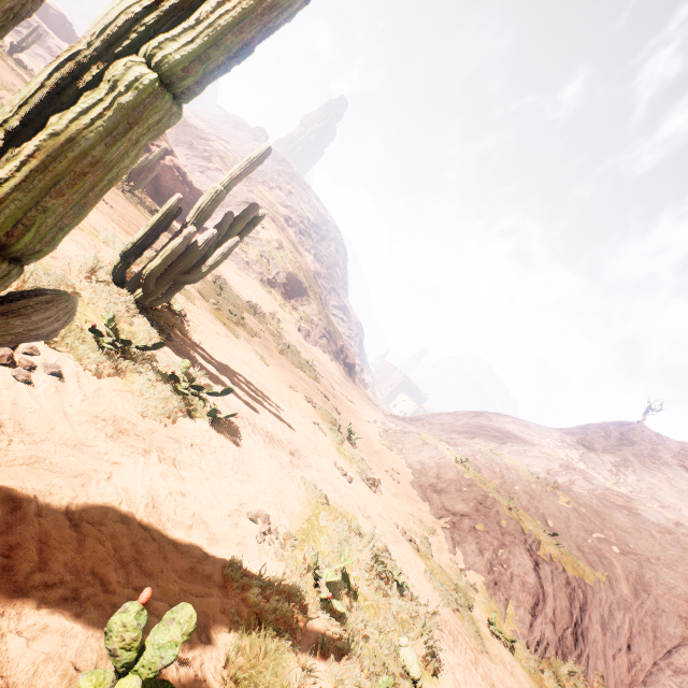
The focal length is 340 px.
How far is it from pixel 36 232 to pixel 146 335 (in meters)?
4.45

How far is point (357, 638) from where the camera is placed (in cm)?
382

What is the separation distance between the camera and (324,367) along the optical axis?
1252 inches

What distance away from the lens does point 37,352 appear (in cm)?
337

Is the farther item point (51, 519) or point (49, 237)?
point (51, 519)

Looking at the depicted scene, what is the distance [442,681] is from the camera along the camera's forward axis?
15.2 feet

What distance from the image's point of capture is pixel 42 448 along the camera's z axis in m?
2.61

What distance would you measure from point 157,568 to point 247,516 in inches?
60.0

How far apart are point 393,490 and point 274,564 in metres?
9.22

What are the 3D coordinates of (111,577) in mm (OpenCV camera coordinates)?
(-1505, 1512, 2225)

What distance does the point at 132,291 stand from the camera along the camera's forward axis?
21.1 feet

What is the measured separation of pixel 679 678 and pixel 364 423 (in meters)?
14.8

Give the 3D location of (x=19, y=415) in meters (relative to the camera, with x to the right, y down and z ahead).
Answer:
(-2.54, 0.56, 2.69)

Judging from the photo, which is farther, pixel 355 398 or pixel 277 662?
pixel 355 398

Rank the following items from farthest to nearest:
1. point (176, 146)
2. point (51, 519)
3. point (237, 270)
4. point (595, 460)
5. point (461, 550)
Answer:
point (176, 146)
point (595, 460)
point (237, 270)
point (461, 550)
point (51, 519)

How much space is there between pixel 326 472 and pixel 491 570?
6701 mm

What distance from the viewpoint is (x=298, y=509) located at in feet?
17.2

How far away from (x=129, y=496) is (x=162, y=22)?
3.32m

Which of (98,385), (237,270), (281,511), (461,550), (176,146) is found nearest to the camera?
(98,385)

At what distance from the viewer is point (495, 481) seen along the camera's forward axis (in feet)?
59.2

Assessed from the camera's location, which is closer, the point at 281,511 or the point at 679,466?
the point at 281,511

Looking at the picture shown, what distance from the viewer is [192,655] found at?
2266 millimetres

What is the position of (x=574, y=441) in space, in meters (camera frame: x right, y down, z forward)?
(25.45, 10.74, 37.97)
